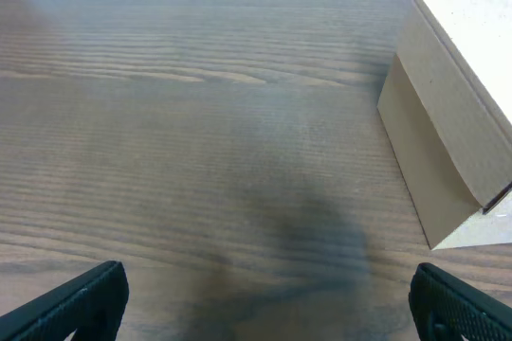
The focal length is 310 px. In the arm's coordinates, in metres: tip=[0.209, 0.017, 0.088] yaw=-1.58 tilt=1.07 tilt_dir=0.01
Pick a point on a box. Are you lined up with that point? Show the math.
Box: pixel (473, 103)
Where the gripper would land if lowered straight down: (268, 329)
Error right in the picture ≈ 0.097 m
Error up in the picture ≈ 0.083 m
Picture right, in the arm's axes = (cos(yaw), sin(yaw)) = (cos(-1.58), sin(-1.58)) = (-0.009, -1.000)
Picture up, in the arm's axes = (-sin(yaw), cos(yaw)) = (1.000, -0.009)
Move = error right × picture right + error up × picture up = 0.097 × (-0.009, -1.000) + 0.083 × (1.000, -0.009) = (0.082, -0.098) m
New position = tip + move = (0.209, 0.017) + (0.082, -0.098) = (0.291, -0.081) m
Distance to move = √(0.082² + (-0.098)²) = 0.128 m
Lined up (within 0.02 m)? 0.128 ≥ 0.02, so no
